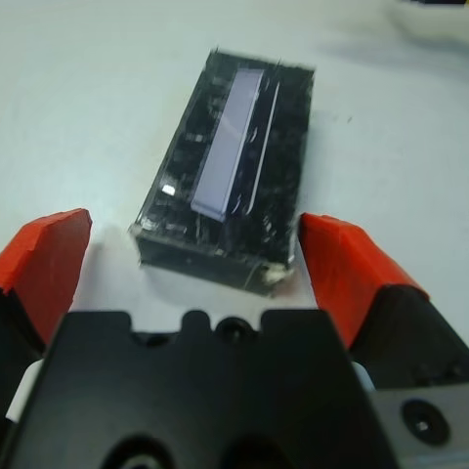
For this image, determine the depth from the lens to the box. That's 10.2 cm.
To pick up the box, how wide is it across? Approximately 5.2 cm.
